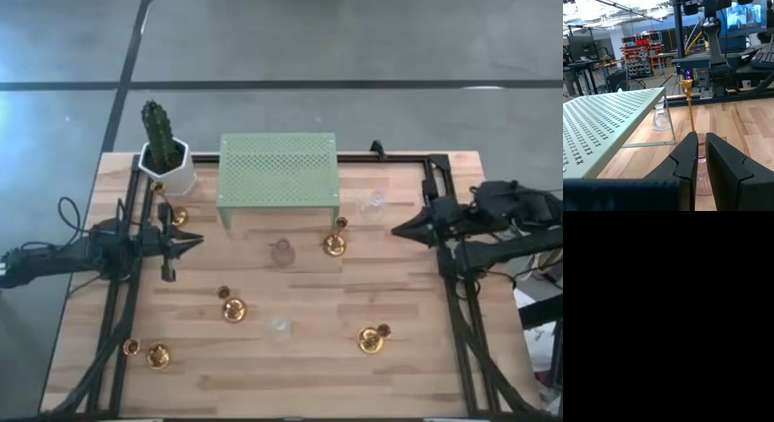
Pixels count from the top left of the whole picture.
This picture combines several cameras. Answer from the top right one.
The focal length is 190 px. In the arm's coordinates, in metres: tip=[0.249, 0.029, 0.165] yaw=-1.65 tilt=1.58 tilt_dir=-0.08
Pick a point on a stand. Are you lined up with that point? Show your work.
Stand: at (572, 132)
Where the gripper would land if it went straight down: (709, 197)
Error right in the image ≈ -0.162 m
Error up in the image ≈ 0.121 m
Image right, in the arm's axes = (cos(yaw), sin(yaw)) = (cos(-1.65), sin(-1.65)) = (-0.079, -0.997)
Image up, in the arm's axes = (-sin(yaw), cos(yaw)) = (0.997, -0.079)
Move = error right × image right + error up × image up = -0.162 × (-0.079, -0.997) + 0.121 × (0.997, -0.079) = (0.133, 0.152) m
Goal = tip + move = (0.249, 0.029) + (0.133, 0.152) = (0.382, 0.181) m
Length of the move = √(0.133² + 0.152²) = 0.202 m
Lined up (within 0.02 m)? 0.202 ≥ 0.02, so no
